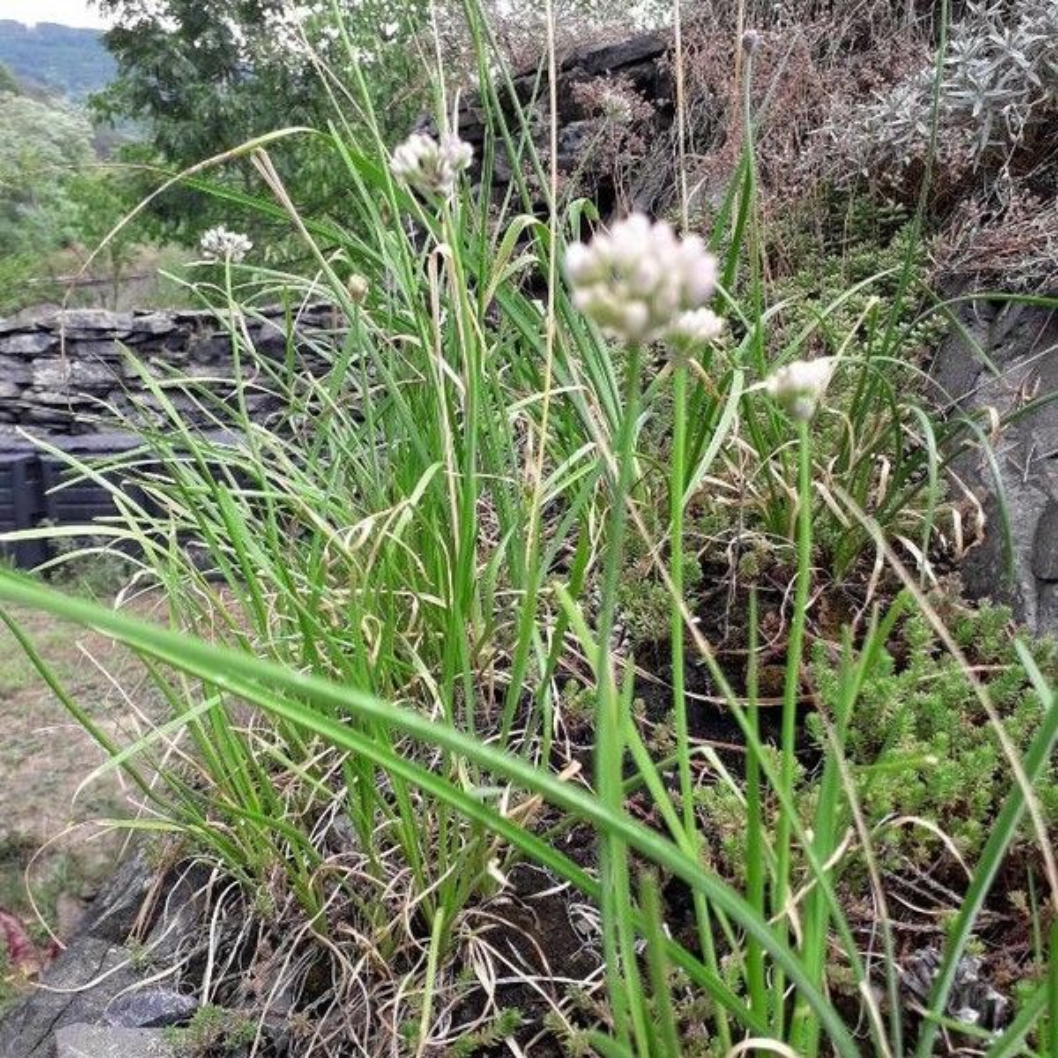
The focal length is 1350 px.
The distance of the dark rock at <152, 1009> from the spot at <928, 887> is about 20in.
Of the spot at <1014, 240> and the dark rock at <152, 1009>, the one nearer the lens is the dark rock at <152, 1009>.
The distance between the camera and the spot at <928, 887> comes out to 31in.
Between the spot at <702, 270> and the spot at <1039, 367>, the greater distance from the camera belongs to the spot at <1039, 367>.
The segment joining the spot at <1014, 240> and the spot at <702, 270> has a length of 35in.
